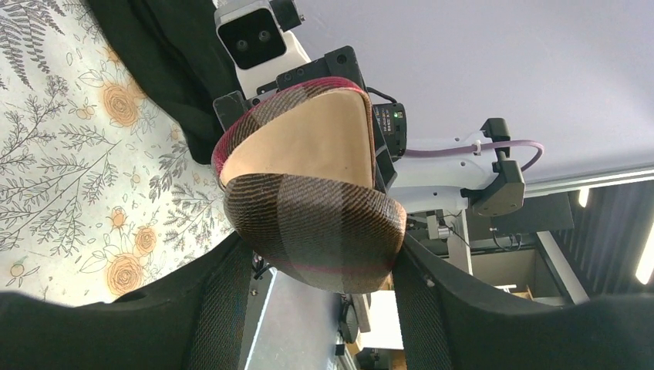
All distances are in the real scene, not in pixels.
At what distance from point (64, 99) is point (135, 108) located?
7.7 centimetres

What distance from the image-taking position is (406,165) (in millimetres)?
407

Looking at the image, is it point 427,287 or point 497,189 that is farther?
point 497,189

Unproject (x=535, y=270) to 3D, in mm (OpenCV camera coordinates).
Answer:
(2626, 1038, 4166)

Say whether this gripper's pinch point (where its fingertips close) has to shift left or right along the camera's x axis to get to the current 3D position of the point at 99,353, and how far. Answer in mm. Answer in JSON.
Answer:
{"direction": "left", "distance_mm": 30}

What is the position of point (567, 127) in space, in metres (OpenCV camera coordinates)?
(0.541, -0.138, 0.743)

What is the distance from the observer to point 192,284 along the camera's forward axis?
0.269 feet

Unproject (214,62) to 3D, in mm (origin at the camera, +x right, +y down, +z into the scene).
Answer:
(-158, -173, 453)

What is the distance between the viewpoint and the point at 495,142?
411 millimetres

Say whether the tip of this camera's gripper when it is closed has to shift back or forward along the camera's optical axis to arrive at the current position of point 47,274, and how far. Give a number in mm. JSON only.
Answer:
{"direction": "forward", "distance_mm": 98}

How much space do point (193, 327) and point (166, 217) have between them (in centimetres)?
34.2

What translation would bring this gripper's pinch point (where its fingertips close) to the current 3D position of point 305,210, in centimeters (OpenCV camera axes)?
(-0.5, -1.2, -4.6)

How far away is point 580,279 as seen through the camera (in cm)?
361.8

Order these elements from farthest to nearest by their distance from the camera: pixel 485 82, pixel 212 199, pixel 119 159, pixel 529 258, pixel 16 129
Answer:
pixel 529 258, pixel 485 82, pixel 212 199, pixel 119 159, pixel 16 129

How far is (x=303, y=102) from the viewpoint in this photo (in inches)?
4.67

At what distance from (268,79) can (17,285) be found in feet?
0.758

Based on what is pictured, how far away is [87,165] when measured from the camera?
293 millimetres

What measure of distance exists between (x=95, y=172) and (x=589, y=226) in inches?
168.15

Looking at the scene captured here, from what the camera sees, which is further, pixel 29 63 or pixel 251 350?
pixel 251 350

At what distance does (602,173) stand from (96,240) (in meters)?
1.018

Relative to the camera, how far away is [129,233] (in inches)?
12.72

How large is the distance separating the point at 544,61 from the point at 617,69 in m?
0.145

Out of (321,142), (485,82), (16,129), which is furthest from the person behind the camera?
(485,82)

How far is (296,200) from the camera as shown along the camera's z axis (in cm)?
10.3

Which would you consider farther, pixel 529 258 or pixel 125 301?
pixel 529 258

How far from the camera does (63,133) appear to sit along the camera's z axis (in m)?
0.277

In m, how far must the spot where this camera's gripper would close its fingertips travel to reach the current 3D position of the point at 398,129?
0.212
